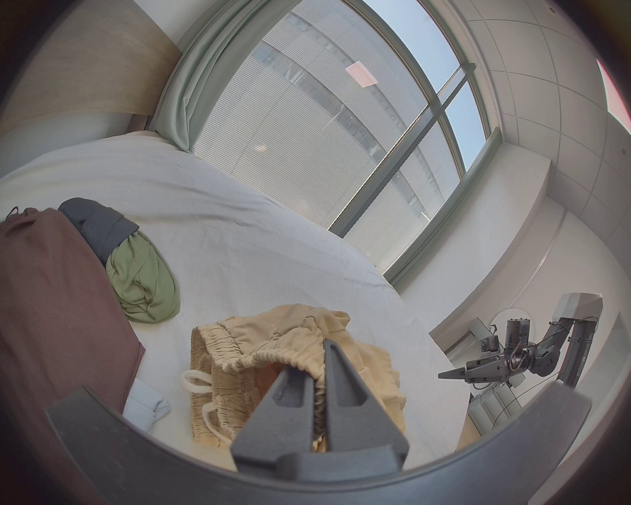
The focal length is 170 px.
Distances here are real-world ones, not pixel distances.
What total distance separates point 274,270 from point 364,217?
127.4 centimetres

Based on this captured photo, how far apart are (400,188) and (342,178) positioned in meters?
0.61

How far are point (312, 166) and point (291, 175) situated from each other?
0.17m

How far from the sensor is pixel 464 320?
171.3 centimetres

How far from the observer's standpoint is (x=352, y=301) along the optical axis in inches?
23.66

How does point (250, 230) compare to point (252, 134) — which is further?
point (252, 134)

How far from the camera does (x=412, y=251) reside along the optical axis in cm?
182.3

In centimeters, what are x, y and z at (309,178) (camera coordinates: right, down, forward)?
(-4.6, -57.9, 125.8)

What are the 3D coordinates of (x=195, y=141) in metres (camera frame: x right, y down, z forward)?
(-0.687, -0.640, 0.743)

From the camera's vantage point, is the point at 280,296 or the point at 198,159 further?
the point at 198,159

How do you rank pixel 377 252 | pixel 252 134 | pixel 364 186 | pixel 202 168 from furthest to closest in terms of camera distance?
pixel 377 252 → pixel 364 186 → pixel 252 134 → pixel 202 168

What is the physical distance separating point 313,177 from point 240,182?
0.60m

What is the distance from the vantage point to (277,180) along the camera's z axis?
3.889 ft

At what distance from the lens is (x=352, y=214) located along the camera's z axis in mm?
1452

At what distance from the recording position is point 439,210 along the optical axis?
1.69 meters

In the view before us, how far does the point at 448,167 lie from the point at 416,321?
1.79 metres

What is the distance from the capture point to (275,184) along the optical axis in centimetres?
119.7

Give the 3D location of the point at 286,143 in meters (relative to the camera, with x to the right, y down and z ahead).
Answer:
(-0.197, -0.762, 1.059)

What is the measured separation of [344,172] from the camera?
1.32 m

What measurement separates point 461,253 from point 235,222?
2152 millimetres

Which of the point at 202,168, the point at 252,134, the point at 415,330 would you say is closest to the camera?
the point at 202,168

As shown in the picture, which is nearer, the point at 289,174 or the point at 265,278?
the point at 265,278

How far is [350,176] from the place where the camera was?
136.0 centimetres
